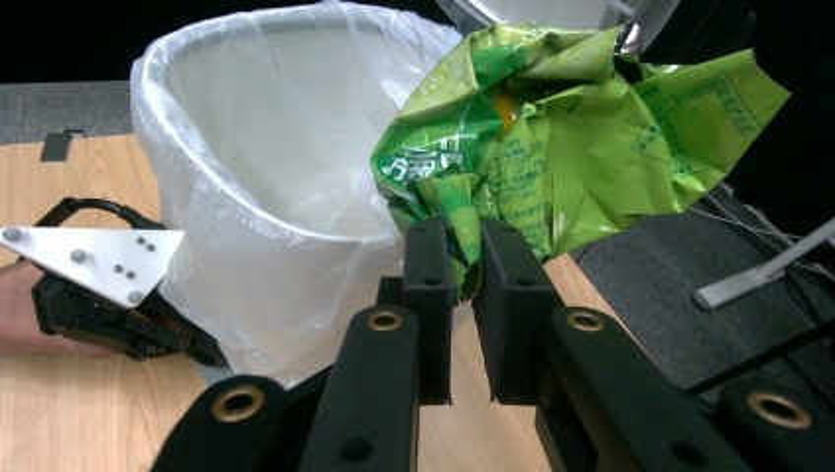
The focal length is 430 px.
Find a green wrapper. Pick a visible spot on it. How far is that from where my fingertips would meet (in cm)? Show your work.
Where the fingertips would meet: pixel (450, 260), depth ≈ 11.2 cm
Green wrapper: pixel (552, 136), depth ≈ 12.6 cm
Ahead = object depth - fingertip depth = 12.6 - 11.2 = 1.4 cm
Right of the fingertips ≈ 3.1 cm
Down from the fingertips ≈ -3.6 cm
Total distance = √(ahead² + right² + down²) = √(1.4² + 3.1² + (-3.6)²) = 5.0 cm
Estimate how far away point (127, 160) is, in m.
0.472
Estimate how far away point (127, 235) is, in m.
0.252
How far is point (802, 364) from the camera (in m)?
1.377
